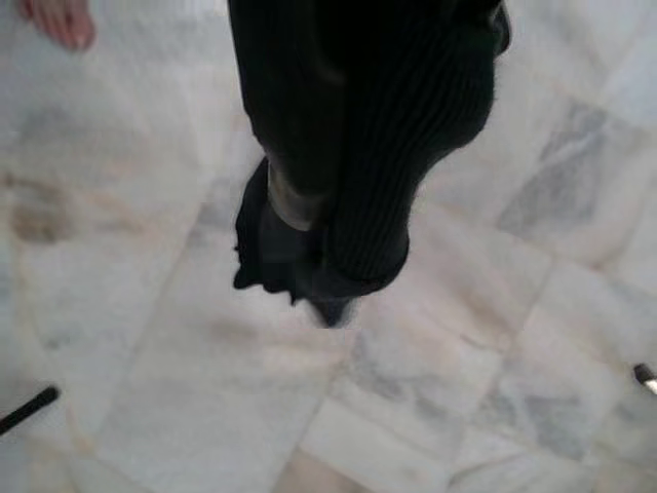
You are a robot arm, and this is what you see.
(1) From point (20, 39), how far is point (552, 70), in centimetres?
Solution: approx 81.5 centimetres
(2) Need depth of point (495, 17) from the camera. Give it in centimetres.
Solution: It's 7.7 centimetres away.
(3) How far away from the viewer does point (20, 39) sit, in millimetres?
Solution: Point (20, 39) sits about 558 millimetres away.
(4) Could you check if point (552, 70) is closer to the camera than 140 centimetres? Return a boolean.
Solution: true
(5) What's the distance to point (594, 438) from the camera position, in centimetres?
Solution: I'd say 78.4 centimetres.
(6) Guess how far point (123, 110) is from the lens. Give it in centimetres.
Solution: I'd say 59.1 centimetres.
